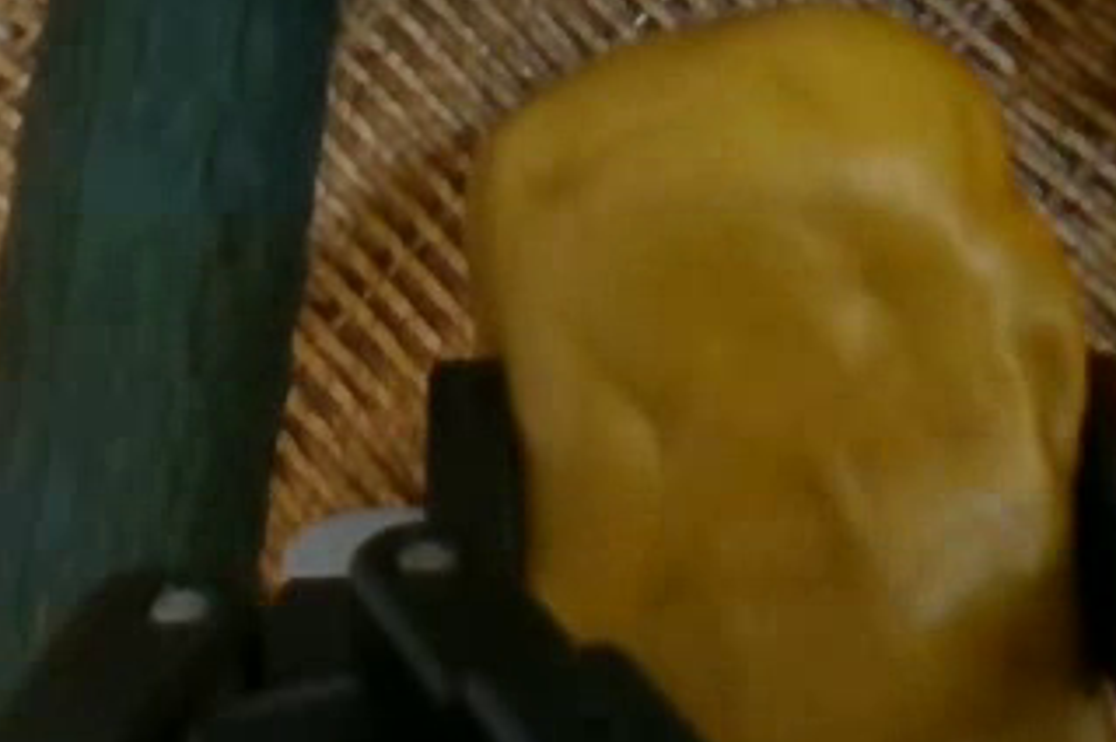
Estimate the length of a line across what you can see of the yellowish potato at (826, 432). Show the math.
True span: about 4.4 cm
Endpoints: (530, 494), (1085, 379)
Span in the image = sqrt((1085 - 530)^2 + (494 - 379)^2) = 567 px
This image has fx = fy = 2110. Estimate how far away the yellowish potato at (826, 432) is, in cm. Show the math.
Depth = focal length * true span / span in the image = 2110 * 4.4 / 567 = 16.4 cm
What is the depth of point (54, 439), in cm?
27.1
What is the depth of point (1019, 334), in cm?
16.5
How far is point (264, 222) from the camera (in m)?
0.285
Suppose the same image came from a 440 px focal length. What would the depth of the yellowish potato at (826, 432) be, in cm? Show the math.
Depth = focal length * true span / span in the image = 440 * 4.4 / 567 = 3.4 cm
